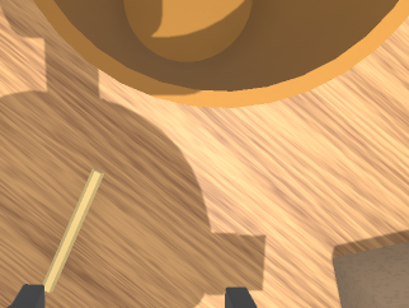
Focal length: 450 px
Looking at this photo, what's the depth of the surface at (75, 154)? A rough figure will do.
Roughly 18cm.
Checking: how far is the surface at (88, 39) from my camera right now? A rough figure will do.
Roughly 8cm.
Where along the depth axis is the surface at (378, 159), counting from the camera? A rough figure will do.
Roughly 20cm.
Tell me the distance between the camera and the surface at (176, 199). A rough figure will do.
Roughly 19cm.
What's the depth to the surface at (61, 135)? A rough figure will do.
Roughly 18cm.
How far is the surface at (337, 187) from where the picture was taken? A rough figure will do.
Roughly 20cm.
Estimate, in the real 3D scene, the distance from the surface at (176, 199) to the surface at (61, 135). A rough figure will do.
Roughly 5cm.
